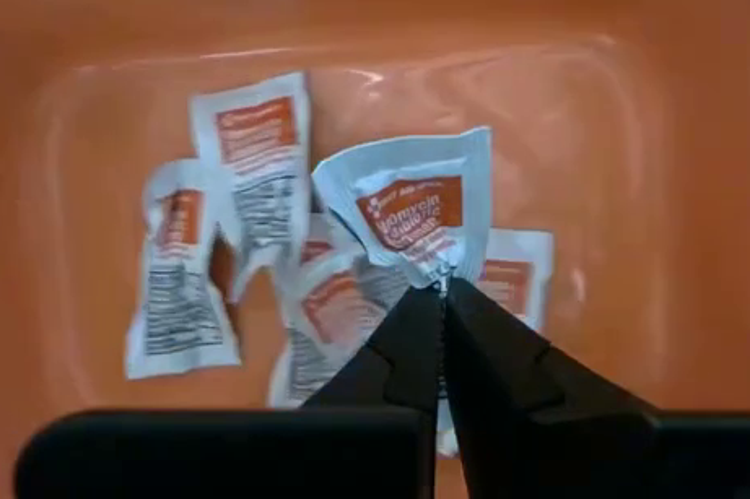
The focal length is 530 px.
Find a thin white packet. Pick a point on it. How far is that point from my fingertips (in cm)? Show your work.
Where the fingertips would meet: at (435, 298), depth ≈ 10.9 cm
Thin white packet: at (181, 338), depth ≈ 15.1 cm
Ahead = object depth − fingertip depth = 15.1 − 10.9 = 4.2 cm
Right of the fingertips ≈ -6.9 cm
Down from the fingertips ≈ 1.9 cm
Distance = √(ahead² + right² + down²) = √(4.2² + (-6.9)² + 1.9²) = 8.3 cm
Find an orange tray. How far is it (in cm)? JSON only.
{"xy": [666, 44], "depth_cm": 13.5}
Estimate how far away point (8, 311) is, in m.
0.143
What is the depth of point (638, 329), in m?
0.152
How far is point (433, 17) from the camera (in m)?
0.139
